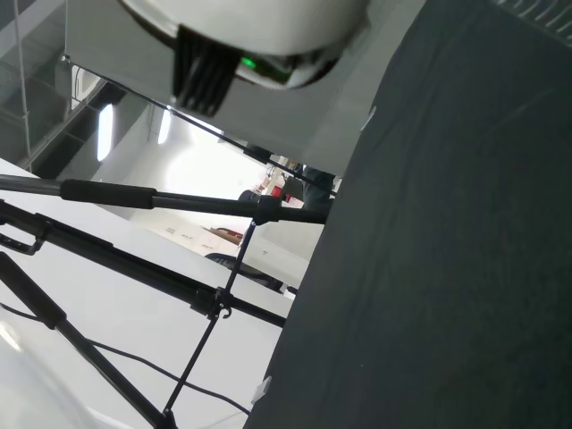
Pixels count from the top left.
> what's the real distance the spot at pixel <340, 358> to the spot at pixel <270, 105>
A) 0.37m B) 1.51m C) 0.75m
B
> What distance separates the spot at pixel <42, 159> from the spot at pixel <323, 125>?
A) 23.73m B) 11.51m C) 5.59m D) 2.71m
C
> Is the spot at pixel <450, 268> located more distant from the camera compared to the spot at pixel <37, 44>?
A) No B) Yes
A
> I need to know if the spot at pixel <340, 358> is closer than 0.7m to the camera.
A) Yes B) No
A
